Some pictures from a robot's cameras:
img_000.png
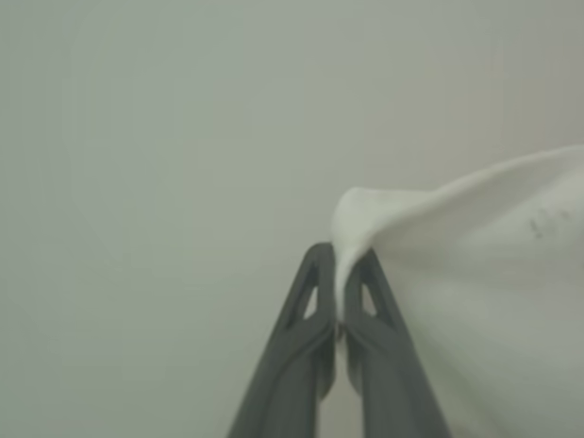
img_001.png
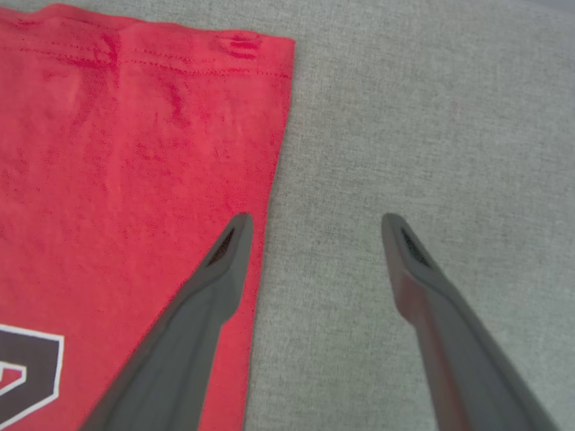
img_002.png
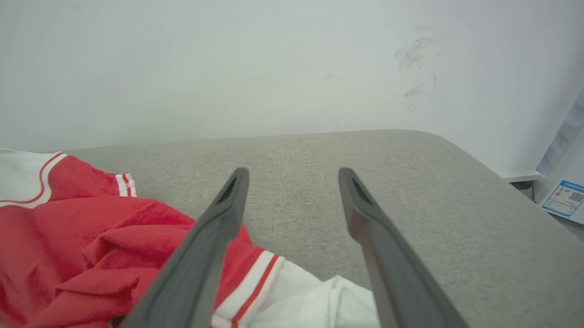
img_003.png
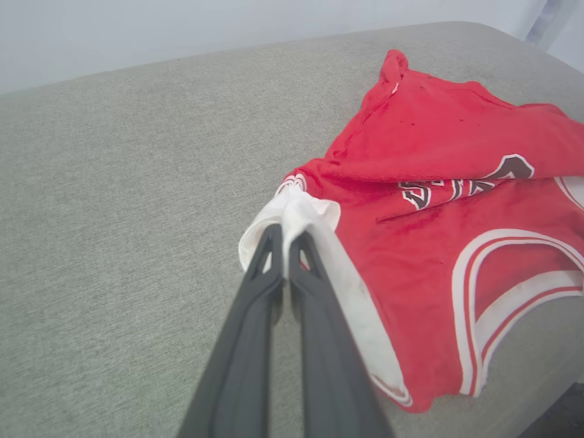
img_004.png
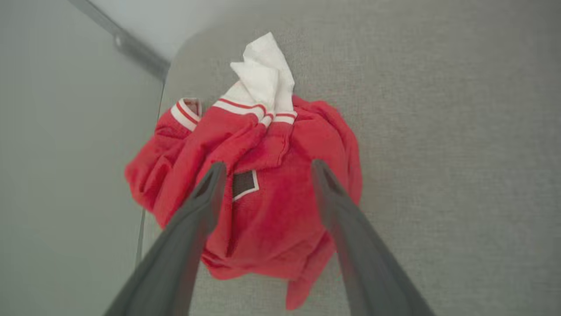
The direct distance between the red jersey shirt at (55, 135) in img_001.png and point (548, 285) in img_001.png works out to 28.6 cm.
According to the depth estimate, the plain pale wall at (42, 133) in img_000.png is 31.0 cm from the camera.
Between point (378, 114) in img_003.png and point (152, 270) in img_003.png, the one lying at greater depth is point (378, 114) in img_003.png.
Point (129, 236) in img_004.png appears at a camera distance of 48.1 cm.
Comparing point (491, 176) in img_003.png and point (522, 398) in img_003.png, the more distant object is point (491, 176) in img_003.png.
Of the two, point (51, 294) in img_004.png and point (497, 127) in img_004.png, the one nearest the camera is point (497, 127) in img_004.png.
